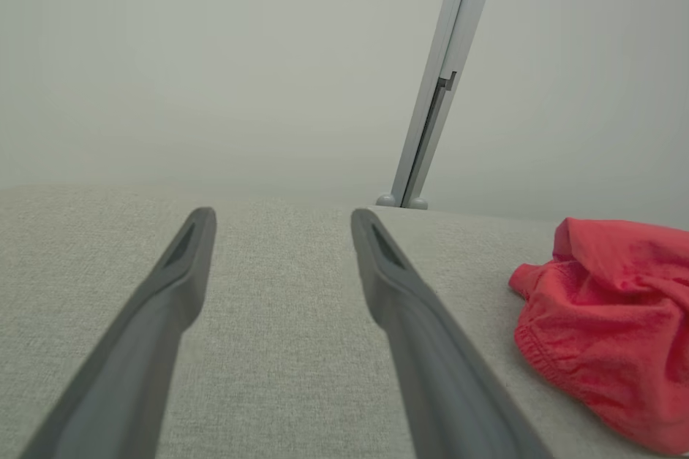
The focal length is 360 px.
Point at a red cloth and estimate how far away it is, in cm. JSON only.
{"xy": [638, 335], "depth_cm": 19.9}
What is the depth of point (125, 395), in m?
0.057
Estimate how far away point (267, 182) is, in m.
0.749
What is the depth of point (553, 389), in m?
0.231
